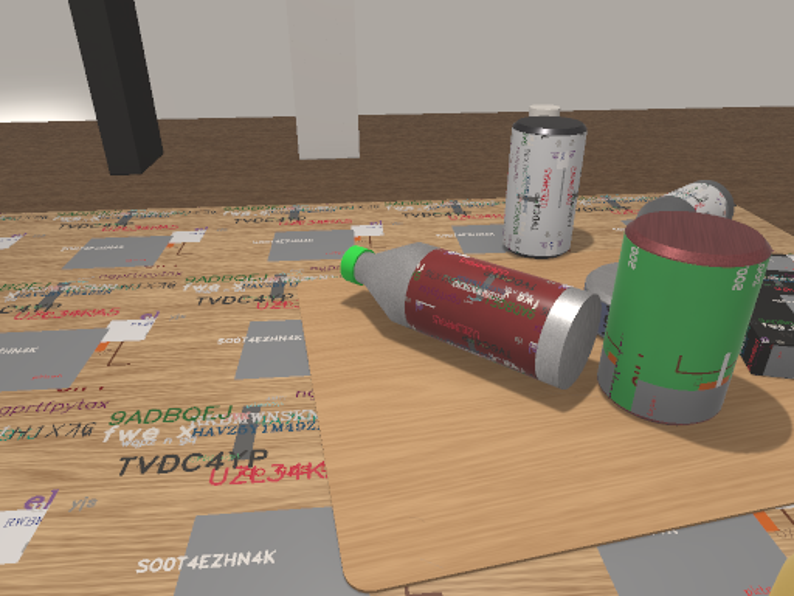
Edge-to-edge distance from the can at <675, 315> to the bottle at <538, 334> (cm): 0.8
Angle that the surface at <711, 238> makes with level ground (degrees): 0
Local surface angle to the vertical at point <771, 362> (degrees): 0
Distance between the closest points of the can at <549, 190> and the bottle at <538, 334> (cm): 12.7
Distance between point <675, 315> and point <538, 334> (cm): 7.5
